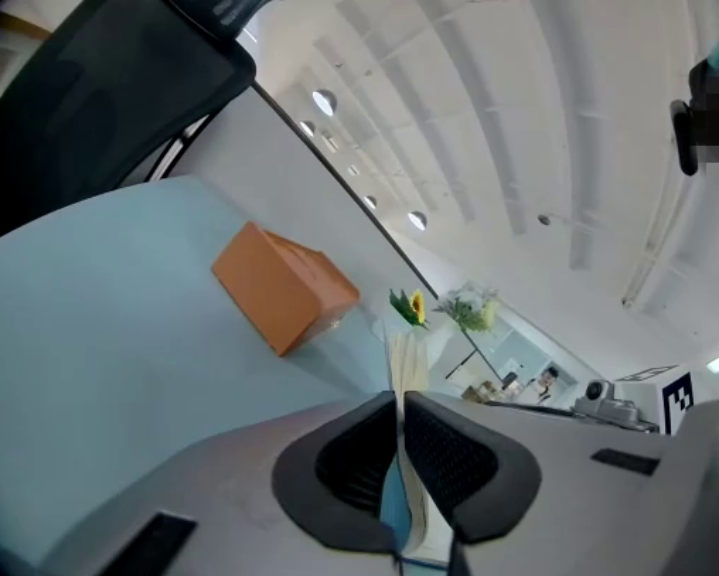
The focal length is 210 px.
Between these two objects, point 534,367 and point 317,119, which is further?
point 317,119

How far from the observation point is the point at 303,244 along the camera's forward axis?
605mm

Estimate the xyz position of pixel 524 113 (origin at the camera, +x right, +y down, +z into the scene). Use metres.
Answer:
(2.066, -2.343, 1.811)

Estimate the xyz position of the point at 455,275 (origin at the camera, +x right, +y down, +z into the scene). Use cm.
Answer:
(216.9, -29.5, 454.0)

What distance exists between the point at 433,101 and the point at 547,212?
2.736 m

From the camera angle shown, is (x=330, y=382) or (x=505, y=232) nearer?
(x=330, y=382)

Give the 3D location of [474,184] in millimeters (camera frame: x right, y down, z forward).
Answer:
(2312, -2160, 3723)

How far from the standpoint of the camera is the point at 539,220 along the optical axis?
216.6 centimetres

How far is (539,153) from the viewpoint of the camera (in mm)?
2052

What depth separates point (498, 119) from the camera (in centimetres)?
222.2

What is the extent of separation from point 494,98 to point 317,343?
3709 millimetres

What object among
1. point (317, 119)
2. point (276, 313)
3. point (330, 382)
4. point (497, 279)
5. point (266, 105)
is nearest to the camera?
point (276, 313)

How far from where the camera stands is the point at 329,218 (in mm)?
594

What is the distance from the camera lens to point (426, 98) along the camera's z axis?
281.6cm

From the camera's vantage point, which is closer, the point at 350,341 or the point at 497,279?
the point at 350,341

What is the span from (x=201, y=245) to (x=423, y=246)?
5.799 meters

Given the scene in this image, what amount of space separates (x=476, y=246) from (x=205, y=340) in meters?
5.249

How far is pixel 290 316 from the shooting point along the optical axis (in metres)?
0.229

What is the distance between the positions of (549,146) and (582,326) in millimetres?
2804

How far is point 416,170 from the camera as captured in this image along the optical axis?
4715 millimetres

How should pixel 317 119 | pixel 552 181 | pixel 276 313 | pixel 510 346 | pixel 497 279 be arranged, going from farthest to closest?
pixel 317 119
pixel 497 279
pixel 510 346
pixel 552 181
pixel 276 313

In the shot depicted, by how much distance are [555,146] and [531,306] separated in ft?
8.670

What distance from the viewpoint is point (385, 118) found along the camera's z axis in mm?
3868
